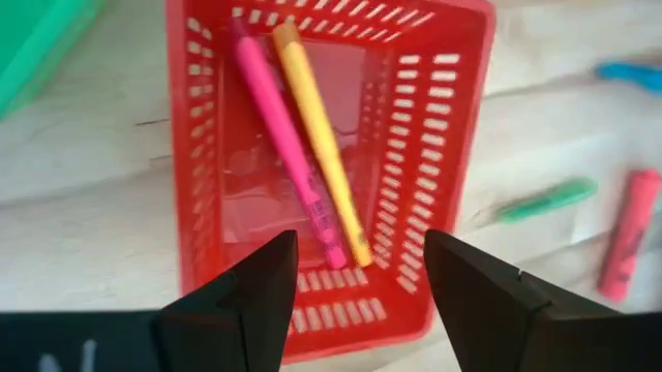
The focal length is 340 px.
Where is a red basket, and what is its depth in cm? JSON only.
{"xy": [398, 52], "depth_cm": 16.7}
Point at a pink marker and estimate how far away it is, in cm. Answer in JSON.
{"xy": [253, 65], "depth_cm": 13.9}
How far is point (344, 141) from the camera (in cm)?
18.1
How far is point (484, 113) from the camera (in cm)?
20.7
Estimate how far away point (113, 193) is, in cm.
15.3
